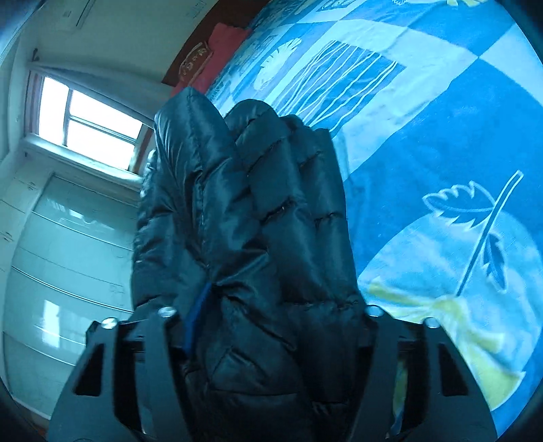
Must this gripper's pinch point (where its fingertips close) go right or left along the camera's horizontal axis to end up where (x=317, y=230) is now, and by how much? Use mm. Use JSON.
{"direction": "right", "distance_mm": 23}

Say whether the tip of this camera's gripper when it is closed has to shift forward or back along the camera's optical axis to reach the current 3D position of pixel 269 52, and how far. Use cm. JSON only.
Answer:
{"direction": "forward", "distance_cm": 23.7}

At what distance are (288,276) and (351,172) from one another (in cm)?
7.3

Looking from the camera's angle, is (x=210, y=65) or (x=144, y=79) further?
(x=144, y=79)

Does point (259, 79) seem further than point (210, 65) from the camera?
No

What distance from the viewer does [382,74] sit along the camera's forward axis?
4.48 inches

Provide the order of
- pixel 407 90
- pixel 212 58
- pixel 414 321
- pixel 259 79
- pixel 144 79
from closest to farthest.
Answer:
pixel 414 321
pixel 407 90
pixel 259 79
pixel 212 58
pixel 144 79

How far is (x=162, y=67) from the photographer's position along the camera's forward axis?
1229 millimetres

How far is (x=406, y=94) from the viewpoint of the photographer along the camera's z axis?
0.096m

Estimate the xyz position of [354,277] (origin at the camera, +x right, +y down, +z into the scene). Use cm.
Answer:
(4.2, 3.0, 9.8)

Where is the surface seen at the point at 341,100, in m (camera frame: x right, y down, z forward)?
(0.057, -0.098, 0.144)

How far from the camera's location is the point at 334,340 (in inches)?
3.36

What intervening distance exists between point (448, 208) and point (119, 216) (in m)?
2.955

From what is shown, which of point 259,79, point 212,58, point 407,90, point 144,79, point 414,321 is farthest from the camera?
point 144,79

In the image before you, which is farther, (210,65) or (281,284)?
(210,65)

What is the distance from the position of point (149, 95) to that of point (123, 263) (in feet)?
6.041

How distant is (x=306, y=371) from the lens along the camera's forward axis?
8.3cm

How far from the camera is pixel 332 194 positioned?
118mm

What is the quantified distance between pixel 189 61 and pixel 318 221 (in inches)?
60.58

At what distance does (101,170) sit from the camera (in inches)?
68.91

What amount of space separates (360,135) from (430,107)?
5.3 cm

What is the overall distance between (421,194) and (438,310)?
0.055m

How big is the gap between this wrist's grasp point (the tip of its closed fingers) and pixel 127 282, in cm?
252.6

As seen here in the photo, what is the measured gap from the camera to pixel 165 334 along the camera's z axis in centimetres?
6.1

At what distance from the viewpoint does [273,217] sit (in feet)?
0.378

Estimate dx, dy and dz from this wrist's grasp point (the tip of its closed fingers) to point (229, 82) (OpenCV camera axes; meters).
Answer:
(-0.144, -0.489, 0.441)

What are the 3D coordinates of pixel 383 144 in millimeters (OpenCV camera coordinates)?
(66, -45, 106)
